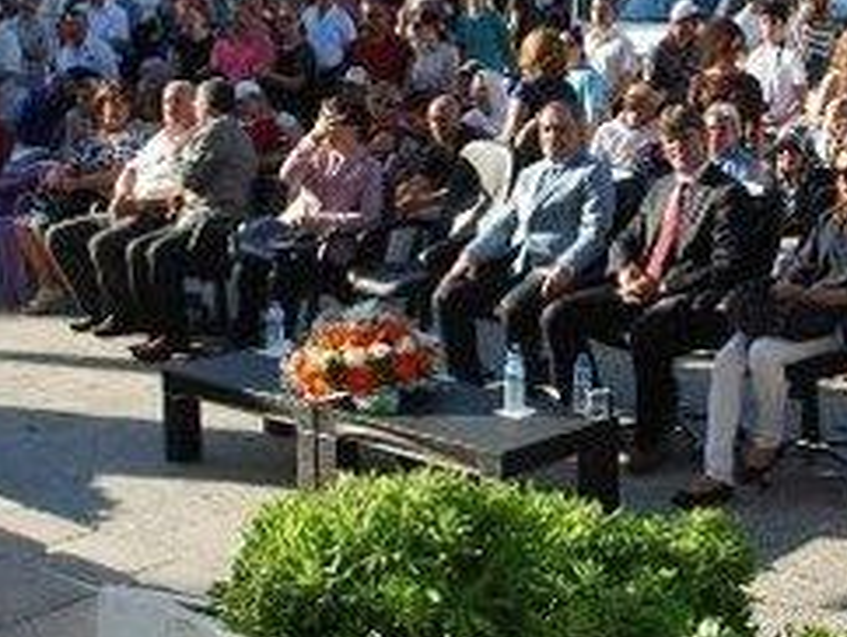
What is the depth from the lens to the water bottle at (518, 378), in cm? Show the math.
Edges: (519, 346), (516, 419)
Real size across the line of sight ≈ 27.9 cm
Apparent size = √((519 − 516)² + (419 − 346)²) = 73 px
Focal length ≈ 1800 px
Distance = focal length × real size ÷ apparent size = 1800 × 27.9 ÷ 73 = 687.9 cm
